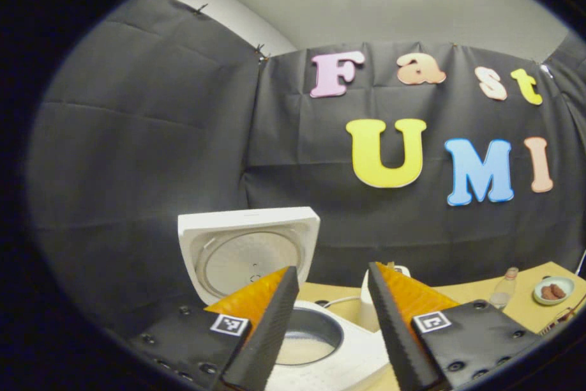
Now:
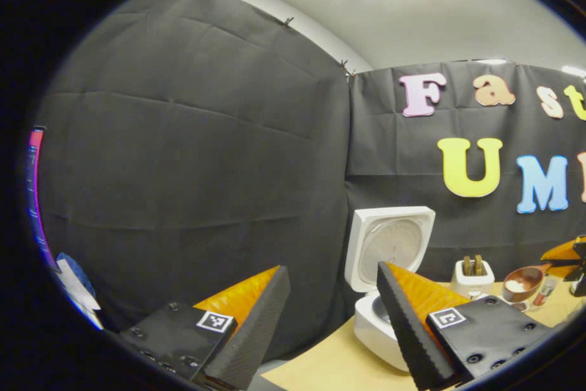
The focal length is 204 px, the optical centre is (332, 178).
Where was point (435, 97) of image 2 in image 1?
[349, 76]
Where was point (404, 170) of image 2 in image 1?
[307, 158]
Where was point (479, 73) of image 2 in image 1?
[407, 51]
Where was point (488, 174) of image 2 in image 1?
[408, 161]
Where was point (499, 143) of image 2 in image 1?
[422, 125]
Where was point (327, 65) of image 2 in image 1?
[237, 50]
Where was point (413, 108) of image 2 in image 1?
[322, 88]
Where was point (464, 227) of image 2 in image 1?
[382, 223]
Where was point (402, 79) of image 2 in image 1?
[315, 59]
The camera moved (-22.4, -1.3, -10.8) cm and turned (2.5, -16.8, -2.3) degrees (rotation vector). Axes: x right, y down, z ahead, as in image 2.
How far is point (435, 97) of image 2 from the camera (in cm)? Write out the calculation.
Same point in image 1: (349, 76)
Lens distortion: too large to triangulate
Estimated depth ≈ 101.7 cm
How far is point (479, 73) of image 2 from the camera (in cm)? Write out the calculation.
Same point in image 1: (407, 51)
Lens distortion: too large to triangulate
Estimated depth ≈ 85.2 cm
